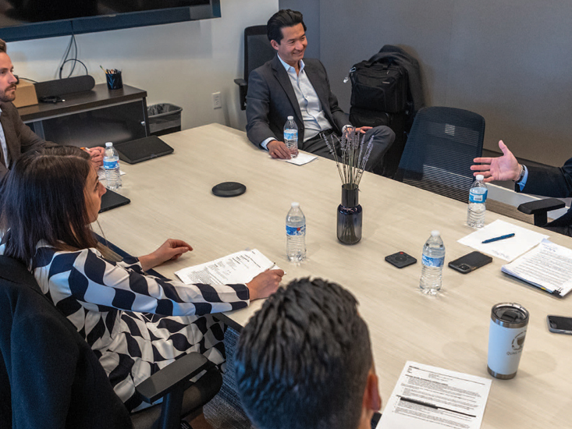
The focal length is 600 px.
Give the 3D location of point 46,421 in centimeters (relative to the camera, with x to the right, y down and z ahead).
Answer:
(-54, 47, 140)

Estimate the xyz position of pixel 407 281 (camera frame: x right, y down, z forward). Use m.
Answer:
(0.39, 0.22, 1.92)

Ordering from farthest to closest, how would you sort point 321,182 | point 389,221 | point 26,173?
1. point 321,182
2. point 389,221
3. point 26,173

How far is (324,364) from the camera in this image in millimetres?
936

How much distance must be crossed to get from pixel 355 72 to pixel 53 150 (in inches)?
124

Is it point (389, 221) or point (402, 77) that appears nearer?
point (389, 221)

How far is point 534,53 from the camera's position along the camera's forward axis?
3676mm

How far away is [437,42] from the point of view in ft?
13.7

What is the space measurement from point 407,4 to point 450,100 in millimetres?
757

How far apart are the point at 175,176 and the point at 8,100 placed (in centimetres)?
85

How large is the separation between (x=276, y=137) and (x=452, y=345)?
2.01 m

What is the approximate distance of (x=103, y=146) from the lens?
13.8 feet

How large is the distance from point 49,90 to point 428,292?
3097 millimetres

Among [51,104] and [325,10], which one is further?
[325,10]

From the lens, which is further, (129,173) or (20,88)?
(20,88)

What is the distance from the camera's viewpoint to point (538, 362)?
1.52 m

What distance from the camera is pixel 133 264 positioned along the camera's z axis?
1915 mm

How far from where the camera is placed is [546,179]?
105 inches

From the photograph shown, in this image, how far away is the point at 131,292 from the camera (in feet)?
5.48

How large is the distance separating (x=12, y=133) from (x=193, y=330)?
1.71m

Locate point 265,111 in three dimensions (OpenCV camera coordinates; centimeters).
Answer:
(-12, -59, 351)

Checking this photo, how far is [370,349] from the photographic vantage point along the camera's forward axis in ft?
3.37

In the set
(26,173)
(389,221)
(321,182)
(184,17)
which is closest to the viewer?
(26,173)
